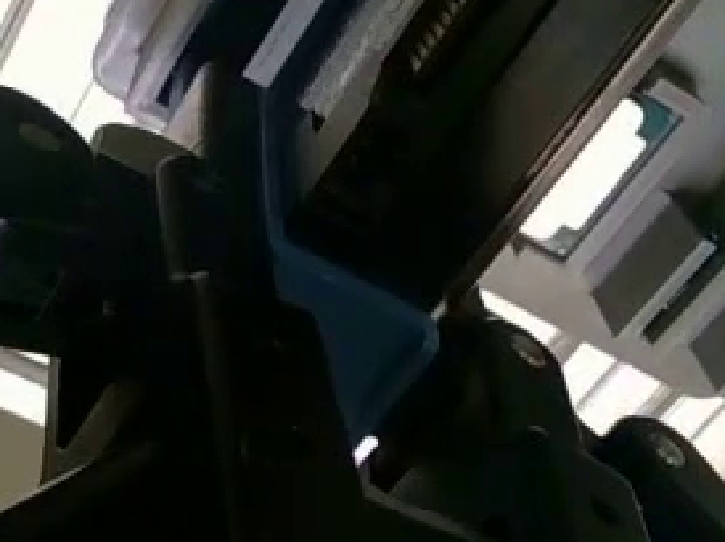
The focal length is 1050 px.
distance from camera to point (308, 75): 128mm
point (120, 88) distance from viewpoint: 252mm
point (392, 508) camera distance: 85mm
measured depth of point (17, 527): 71mm
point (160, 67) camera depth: 219mm
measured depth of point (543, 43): 103mm
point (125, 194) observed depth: 111mm
